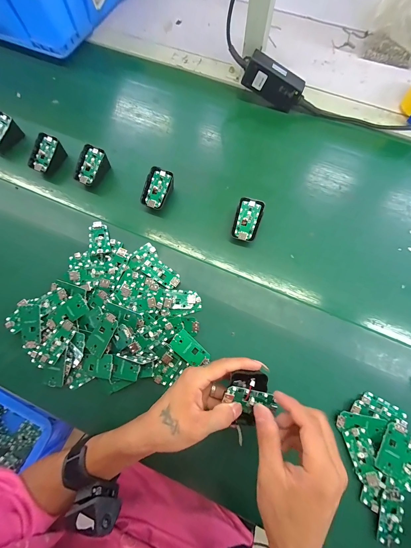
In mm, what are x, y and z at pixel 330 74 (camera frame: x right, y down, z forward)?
(278, -443, 516)

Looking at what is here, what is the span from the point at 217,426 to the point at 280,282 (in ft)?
0.755

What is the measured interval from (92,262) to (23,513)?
0.311 metres

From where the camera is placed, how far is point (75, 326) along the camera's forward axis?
0.345 meters

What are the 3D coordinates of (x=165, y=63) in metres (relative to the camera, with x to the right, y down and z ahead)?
(-0.091, -0.476, 0.525)

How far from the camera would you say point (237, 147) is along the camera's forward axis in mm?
571

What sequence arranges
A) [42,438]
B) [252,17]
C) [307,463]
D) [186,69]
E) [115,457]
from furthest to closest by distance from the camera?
[186,69], [42,438], [252,17], [115,457], [307,463]

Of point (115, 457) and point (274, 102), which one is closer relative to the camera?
point (115, 457)

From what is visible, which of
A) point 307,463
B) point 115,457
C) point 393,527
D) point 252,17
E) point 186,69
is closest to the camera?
point 307,463

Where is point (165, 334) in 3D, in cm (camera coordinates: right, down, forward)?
(-5.7, 8.6, 33.1)

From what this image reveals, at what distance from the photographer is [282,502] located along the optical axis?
202 millimetres

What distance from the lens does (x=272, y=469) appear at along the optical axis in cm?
21.7

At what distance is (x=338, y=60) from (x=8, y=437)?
120.2 centimetres

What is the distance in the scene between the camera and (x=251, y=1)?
38.9cm

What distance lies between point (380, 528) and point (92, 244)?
55.4cm

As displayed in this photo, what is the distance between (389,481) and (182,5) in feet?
3.455

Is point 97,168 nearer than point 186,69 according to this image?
Yes

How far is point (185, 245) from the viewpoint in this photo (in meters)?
0.403

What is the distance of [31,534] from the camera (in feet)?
0.852

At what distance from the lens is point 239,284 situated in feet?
1.215

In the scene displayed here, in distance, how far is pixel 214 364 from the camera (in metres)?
0.265

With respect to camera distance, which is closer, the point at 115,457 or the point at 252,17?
the point at 115,457

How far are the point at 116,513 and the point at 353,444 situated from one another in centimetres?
30.3
